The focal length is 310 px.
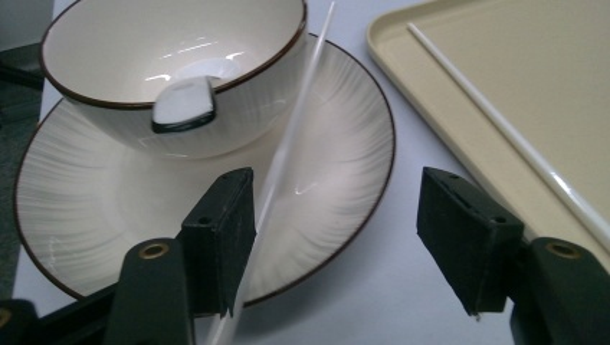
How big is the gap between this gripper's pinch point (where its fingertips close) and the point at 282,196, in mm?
52

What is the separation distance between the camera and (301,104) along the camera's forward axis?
0.633 ft

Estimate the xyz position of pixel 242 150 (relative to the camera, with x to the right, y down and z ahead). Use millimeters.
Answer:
(-36, -13, 178)

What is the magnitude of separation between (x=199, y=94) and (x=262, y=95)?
0.121ft

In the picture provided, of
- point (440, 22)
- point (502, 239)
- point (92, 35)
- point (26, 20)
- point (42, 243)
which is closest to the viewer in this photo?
point (502, 239)

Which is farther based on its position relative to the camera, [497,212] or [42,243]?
[42,243]

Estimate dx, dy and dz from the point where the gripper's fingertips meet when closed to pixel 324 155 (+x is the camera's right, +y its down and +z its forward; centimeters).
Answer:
(0.1, -1.7, 5.9)

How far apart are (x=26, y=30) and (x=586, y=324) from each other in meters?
1.553

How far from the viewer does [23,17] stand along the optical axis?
1.063m

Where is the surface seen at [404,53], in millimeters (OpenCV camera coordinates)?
(72, -86, 226)

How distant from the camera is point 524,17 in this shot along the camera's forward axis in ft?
0.804

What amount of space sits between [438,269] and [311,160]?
82mm

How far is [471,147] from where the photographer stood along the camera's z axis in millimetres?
177

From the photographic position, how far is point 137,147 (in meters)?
0.131

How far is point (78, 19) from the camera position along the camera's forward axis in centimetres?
14.5

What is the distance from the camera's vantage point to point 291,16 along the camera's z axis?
0.504 feet

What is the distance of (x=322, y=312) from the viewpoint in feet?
0.440

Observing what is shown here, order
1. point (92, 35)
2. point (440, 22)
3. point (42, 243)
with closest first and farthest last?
1. point (42, 243)
2. point (92, 35)
3. point (440, 22)

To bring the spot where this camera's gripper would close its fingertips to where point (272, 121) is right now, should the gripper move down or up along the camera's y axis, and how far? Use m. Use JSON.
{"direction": "up", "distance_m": 0.031}

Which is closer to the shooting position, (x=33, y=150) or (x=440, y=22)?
(x=33, y=150)

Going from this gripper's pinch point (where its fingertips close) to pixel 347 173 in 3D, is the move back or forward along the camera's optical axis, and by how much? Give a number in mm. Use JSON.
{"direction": "forward", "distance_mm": 49}

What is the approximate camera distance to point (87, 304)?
60mm

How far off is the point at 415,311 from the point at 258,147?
0.374 feet

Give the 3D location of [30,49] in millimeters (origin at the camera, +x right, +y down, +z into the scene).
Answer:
(-1040, -467, 1176)

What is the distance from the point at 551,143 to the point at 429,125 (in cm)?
6.7

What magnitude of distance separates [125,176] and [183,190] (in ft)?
0.115

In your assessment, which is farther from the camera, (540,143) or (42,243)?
(540,143)
